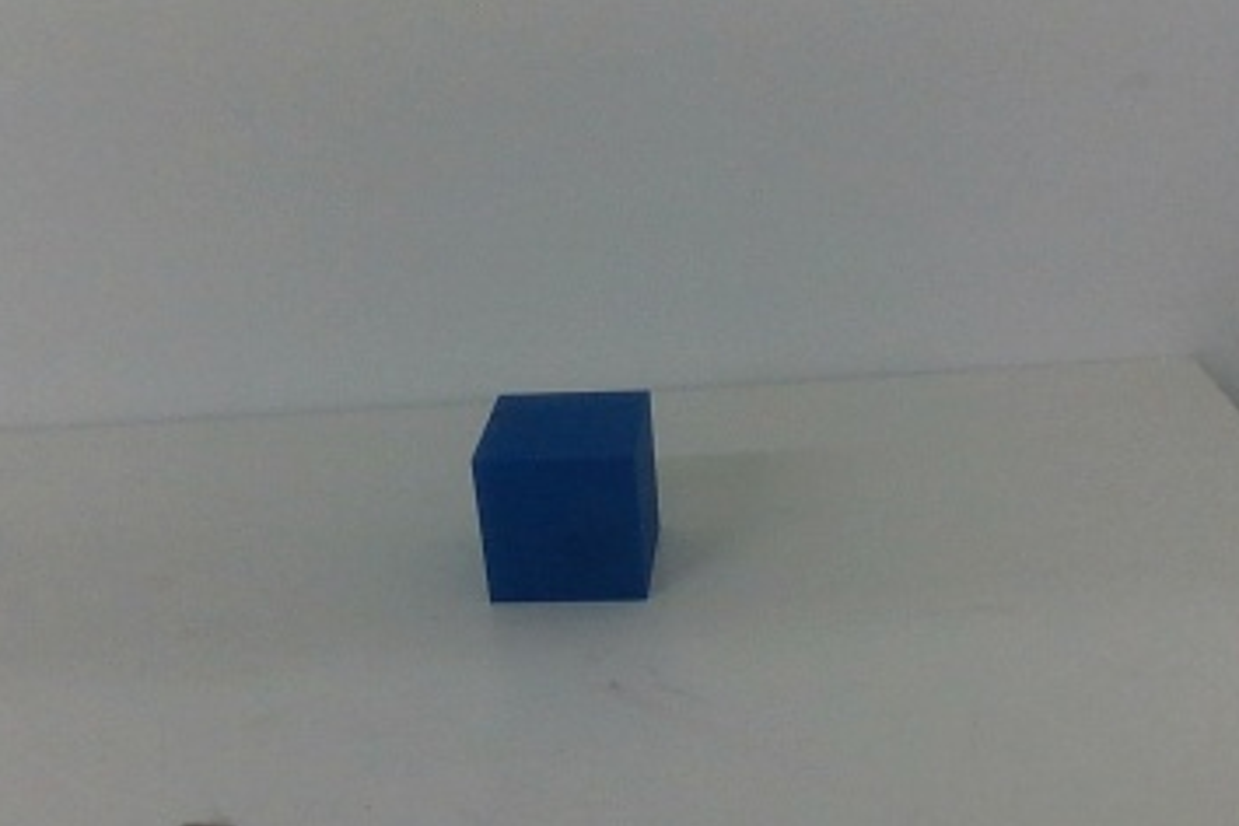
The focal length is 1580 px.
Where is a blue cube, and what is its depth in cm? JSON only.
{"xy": [565, 453], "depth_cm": 47.1}
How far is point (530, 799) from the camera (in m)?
0.405
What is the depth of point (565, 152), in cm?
61.5
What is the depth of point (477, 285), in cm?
64.1
